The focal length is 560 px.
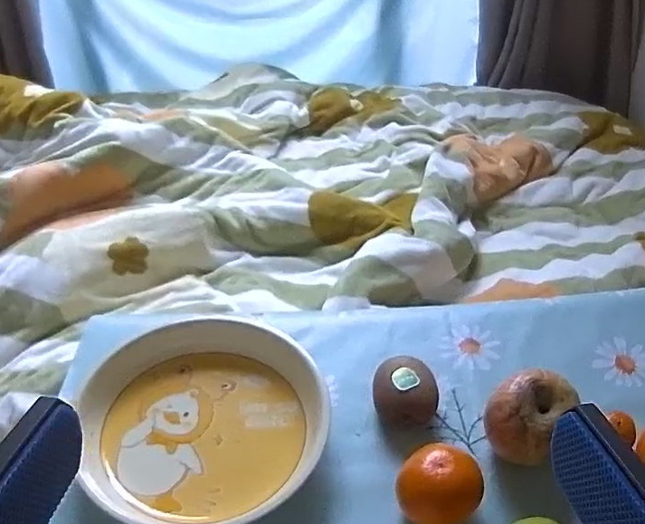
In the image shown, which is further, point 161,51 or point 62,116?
point 161,51

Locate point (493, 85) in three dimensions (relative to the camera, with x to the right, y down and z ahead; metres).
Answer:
(0.499, -0.512, 1.518)

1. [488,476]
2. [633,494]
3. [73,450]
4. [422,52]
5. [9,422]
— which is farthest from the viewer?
[422,52]

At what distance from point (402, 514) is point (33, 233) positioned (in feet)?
2.625

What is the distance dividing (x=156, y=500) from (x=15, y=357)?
1.627 feet

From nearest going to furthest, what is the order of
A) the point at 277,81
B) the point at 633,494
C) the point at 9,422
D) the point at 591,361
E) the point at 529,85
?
the point at 633,494
the point at 591,361
the point at 9,422
the point at 277,81
the point at 529,85

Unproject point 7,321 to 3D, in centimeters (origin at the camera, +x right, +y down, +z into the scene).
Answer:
(-47.7, 9.4, 74.8)

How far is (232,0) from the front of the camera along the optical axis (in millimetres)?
1471

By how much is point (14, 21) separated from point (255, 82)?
726 millimetres

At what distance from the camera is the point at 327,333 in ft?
1.644

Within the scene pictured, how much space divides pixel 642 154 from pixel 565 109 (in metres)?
0.261

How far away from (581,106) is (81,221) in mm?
1196

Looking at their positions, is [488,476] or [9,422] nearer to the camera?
[488,476]

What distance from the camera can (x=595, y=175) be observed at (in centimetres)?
101.4

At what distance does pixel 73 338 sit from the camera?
2.448 feet

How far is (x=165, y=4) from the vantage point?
4.785 ft

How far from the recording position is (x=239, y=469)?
0.383 m

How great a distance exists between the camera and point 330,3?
1.491 meters

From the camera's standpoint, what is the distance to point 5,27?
4.185ft

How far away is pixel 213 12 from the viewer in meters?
1.485

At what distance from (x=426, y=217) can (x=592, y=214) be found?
347mm

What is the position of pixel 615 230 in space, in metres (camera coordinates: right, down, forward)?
(0.507, -0.052, 0.871)

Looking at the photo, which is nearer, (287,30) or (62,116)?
(62,116)
